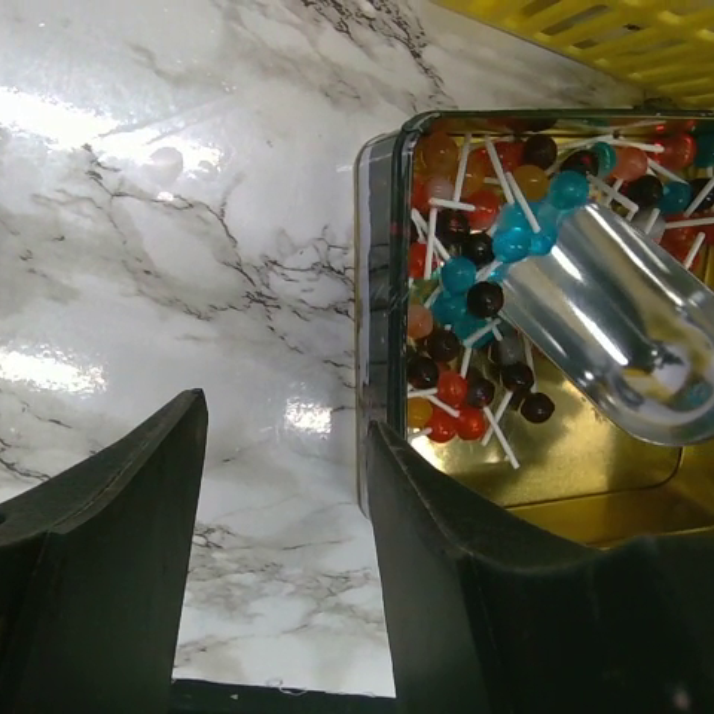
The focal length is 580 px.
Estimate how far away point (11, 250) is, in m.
0.21
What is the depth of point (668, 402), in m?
0.21
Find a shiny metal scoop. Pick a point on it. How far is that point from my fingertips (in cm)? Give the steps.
Where the fingertips would meet: pixel (279, 437), depth ≈ 14.9 cm
Shiny metal scoop: pixel (659, 353), depth ≈ 21.3 cm
Forward = object depth - fingertip depth = 21.3 - 14.9 = 6.4 cm
Right of the fingertips ≈ 13.8 cm
Down from the fingertips ≈ -2.3 cm
Total distance = sqrt(forward^2 + right^2 + down^2) = sqrt(6.4^2 + 13.8^2 + (-2.3)^2) = 15.4 cm
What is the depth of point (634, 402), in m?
0.22
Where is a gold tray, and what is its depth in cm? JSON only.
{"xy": [592, 484], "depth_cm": 28.7}
